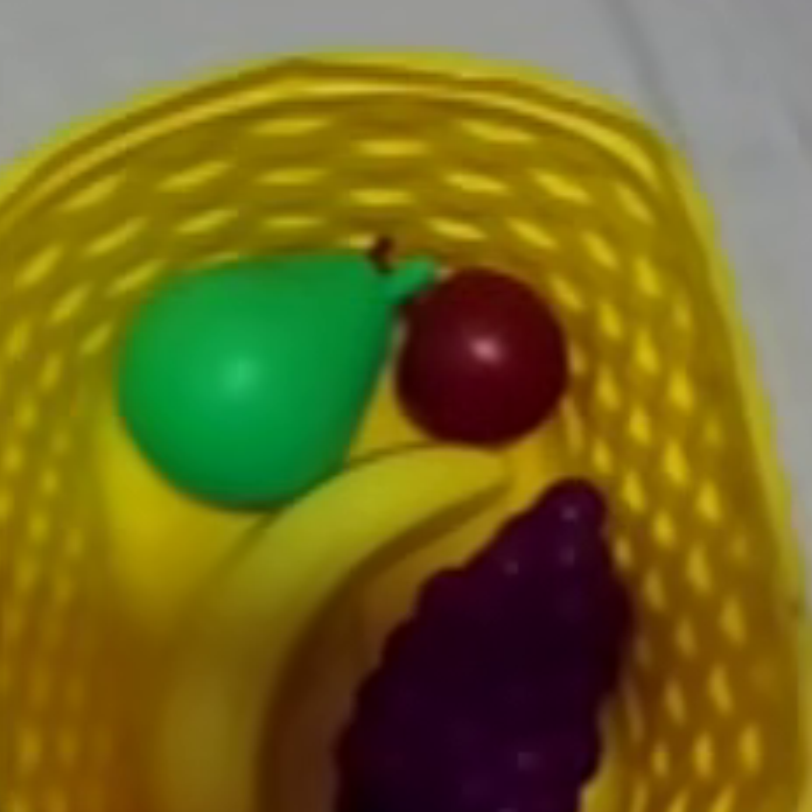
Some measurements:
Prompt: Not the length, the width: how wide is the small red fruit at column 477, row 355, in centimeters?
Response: ~4.6 centimeters

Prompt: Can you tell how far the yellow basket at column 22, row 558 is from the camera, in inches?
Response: ~12.2 inches

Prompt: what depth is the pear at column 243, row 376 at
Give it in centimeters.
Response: ~33.2 centimeters

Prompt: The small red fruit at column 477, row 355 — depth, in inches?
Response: ~13.6 inches

